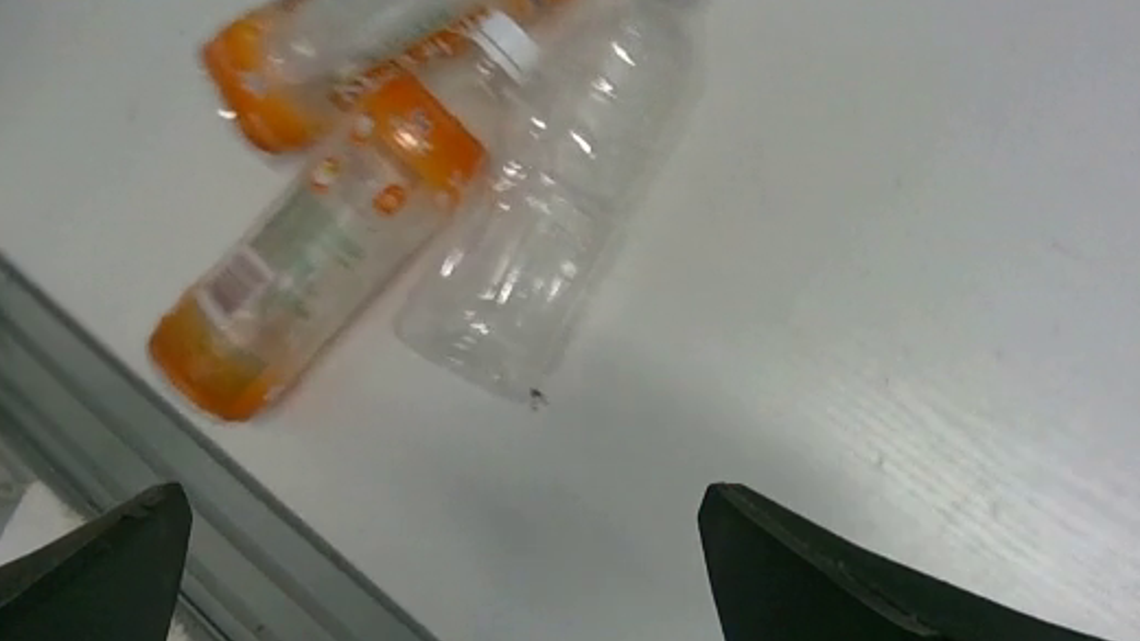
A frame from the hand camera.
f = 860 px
Q1. Before I go further, how long is the bottle located at column 386, row 180? In cm, please. Format: JSON
A1. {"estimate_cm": 21.4}

Q2. 10 centimetres wide hole, the bottle located at column 386, row 180 pass or not
Format: JSON
A2. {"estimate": true}

